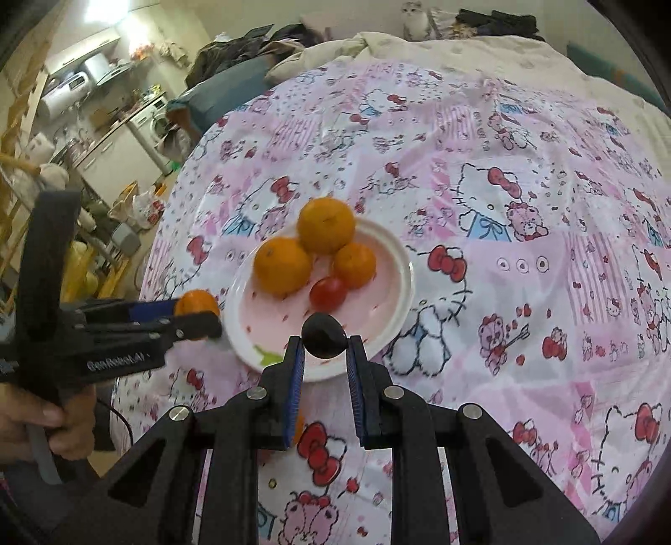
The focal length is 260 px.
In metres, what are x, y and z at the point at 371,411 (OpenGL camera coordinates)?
(0.014, -0.040, -0.071)

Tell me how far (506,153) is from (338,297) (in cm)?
32.2

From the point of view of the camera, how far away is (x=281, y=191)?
1.244 feet

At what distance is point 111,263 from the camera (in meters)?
1.132

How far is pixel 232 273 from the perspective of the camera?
1.040 feet

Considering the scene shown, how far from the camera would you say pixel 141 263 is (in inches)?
55.50

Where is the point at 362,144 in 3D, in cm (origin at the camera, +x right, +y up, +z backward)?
(6.0, 22.0, -38.0)

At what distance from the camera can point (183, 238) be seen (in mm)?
359

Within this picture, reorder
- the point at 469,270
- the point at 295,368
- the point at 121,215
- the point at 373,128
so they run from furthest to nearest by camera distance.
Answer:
the point at 121,215, the point at 373,128, the point at 469,270, the point at 295,368

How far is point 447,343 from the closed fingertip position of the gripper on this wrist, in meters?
0.122

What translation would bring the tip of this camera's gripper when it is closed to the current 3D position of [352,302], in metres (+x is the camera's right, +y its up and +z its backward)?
(0.026, 0.013, -0.128)

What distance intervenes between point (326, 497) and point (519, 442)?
157mm

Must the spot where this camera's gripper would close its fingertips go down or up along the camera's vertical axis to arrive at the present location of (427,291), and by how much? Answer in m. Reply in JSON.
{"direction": "up", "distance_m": 0.025}

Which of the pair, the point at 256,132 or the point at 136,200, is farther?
the point at 136,200

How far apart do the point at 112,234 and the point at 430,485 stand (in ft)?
7.594

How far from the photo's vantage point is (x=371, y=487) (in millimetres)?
148

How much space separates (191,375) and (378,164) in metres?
0.376

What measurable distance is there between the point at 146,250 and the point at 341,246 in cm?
176.5

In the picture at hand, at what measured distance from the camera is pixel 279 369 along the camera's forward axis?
9.1 cm

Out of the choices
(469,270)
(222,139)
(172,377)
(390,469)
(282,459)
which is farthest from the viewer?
(222,139)

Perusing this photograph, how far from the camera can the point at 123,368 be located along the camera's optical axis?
3.87 inches

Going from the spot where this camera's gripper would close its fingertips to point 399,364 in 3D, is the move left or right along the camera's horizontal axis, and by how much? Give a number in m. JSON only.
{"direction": "right", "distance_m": 0.060}

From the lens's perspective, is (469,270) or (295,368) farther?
(469,270)

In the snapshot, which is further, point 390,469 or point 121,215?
point 121,215

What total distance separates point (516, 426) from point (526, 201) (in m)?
0.247

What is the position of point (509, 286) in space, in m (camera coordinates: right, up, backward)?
(0.170, -0.007, -0.194)

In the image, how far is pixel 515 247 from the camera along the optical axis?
212 mm
